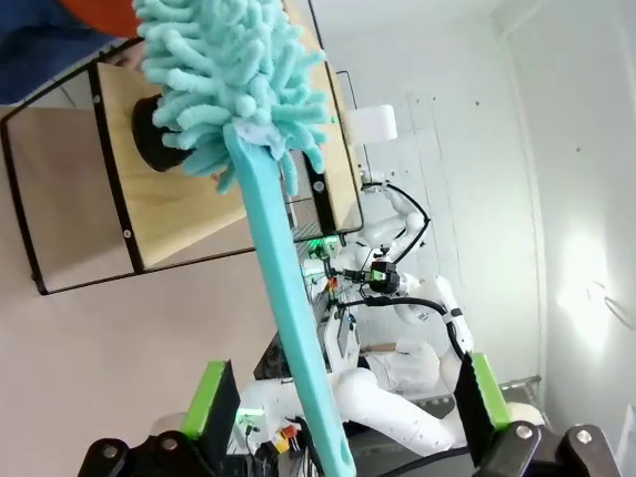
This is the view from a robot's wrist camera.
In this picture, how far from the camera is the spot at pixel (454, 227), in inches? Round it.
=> 145 inches.
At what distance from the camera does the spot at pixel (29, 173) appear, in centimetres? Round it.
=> 38 centimetres.
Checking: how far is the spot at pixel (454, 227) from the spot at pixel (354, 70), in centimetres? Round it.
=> 175 centimetres.
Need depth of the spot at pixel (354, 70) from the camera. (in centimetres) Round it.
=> 354 centimetres.
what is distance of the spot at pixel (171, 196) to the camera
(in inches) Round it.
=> 16 inches.
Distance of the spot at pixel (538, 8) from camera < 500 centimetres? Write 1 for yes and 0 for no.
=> 1
